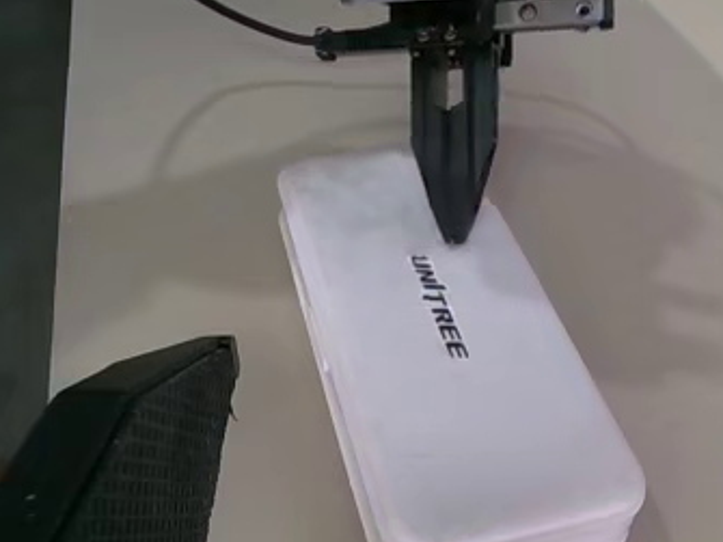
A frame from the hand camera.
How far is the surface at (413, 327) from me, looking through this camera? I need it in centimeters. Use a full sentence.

The camera is separated from the surface at (413, 327) by 30.0 centimeters.

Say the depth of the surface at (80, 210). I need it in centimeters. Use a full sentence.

From the lens, the surface at (80, 210) is about 38.0 centimeters away.

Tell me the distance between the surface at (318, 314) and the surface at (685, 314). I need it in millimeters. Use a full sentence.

The surface at (685, 314) lies at a distance from the surface at (318, 314) of about 152 millimeters.

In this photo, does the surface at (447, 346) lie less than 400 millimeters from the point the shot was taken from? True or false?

True.

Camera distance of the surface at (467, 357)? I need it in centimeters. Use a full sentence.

The z-distance from the camera to the surface at (467, 357) is 29.0 centimeters.

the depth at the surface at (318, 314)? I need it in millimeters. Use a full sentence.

The surface at (318, 314) has a depth from the camera of 307 millimeters.

